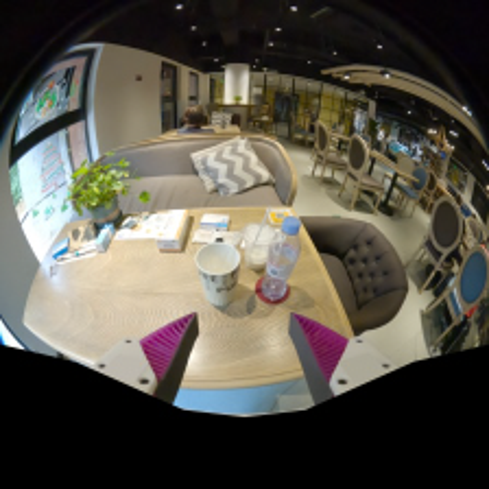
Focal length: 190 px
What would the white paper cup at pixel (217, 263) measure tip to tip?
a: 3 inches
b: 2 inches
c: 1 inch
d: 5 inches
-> d: 5 inches
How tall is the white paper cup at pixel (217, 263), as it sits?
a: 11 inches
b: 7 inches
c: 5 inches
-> c: 5 inches
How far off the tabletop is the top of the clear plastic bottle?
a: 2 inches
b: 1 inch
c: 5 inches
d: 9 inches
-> d: 9 inches
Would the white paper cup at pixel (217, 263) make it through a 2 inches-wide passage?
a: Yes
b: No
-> b: No
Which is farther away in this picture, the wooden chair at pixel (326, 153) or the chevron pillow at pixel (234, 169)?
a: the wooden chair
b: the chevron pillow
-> a: the wooden chair
